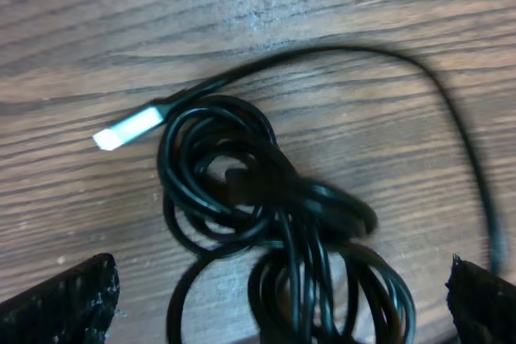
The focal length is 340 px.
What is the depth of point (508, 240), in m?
0.195
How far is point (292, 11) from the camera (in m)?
0.152
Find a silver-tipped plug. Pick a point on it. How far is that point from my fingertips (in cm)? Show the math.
Where the fingertips would meet: pixel (285, 276), depth: about 9.5 cm
Silver-tipped plug: pixel (111, 138), depth: about 15.2 cm
Forward = object depth - fingertip depth = 15.2 - 9.5 = 5.7 cm
Right of the fingertips: about -7.8 cm
Down from the fingertips: about -4.1 cm
Straight-line distance = sqrt(forward^2 + right^2 + down^2) = sqrt(5.7^2 + (-7.8)^2 + (-4.1)^2) = 10.5 cm
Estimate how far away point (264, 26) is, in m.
0.151
